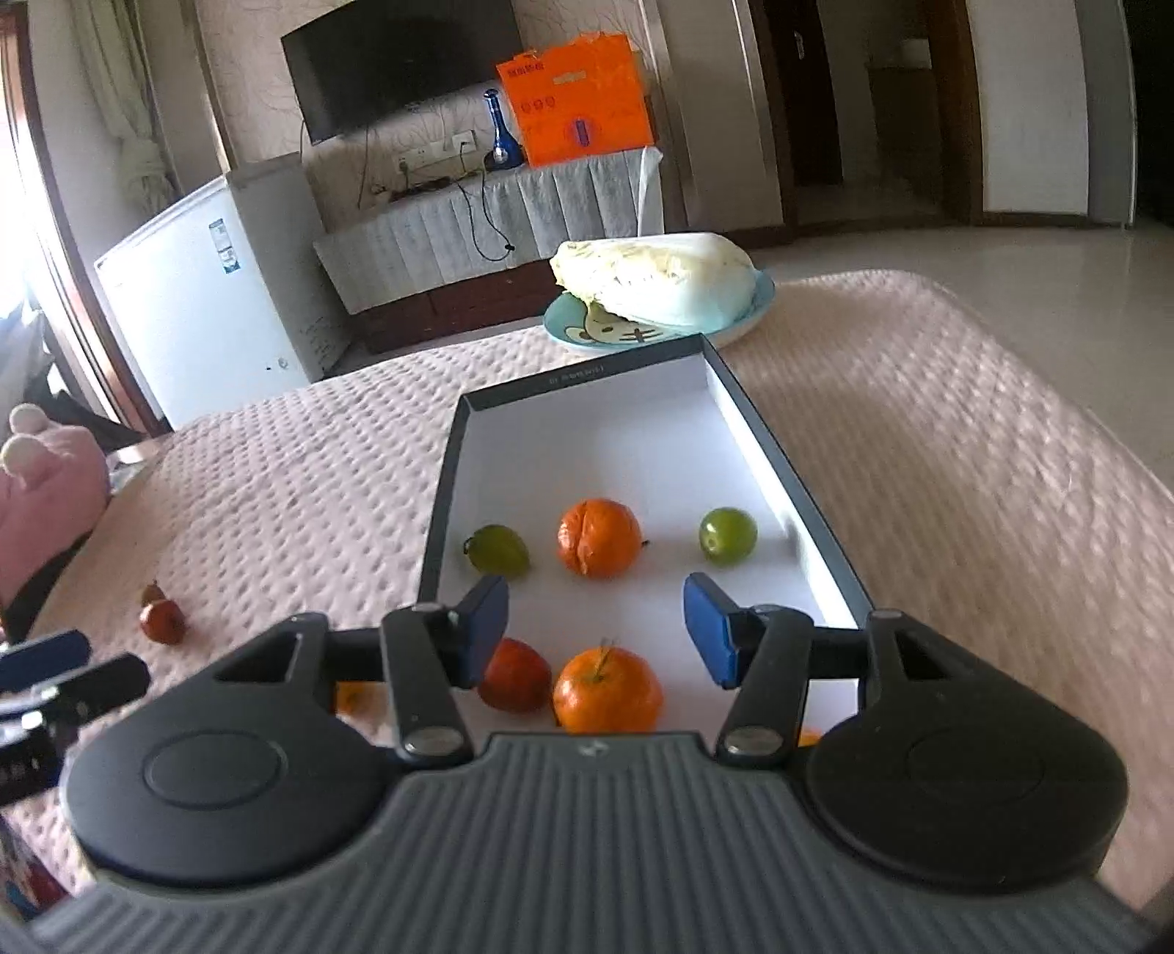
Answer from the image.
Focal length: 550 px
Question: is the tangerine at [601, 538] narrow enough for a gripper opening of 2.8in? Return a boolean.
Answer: True

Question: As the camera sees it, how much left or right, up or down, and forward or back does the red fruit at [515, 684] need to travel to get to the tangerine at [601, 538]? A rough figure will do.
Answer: 1in right, then 2in up, then 2in forward

